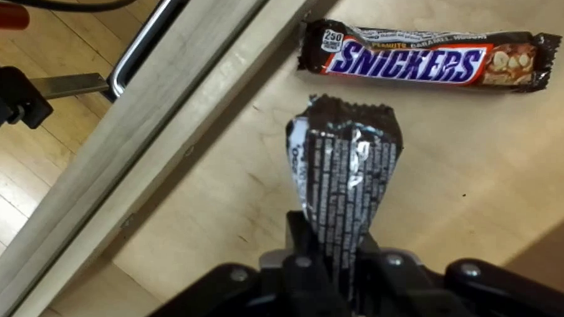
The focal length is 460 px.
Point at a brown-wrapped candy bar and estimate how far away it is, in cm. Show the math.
Pixel: (501, 61)
Endpoints: (301, 45), (552, 64)
Span in the image = √((552 - 301)² + (64 - 45)²) = 252 px
Real span ≈ 13.0 cm
Depth = focal length × real span / span in the image = 460 × 13.0 / 252 = 23.7 cm
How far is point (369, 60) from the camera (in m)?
0.242
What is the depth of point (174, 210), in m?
0.326
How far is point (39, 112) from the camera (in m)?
0.318
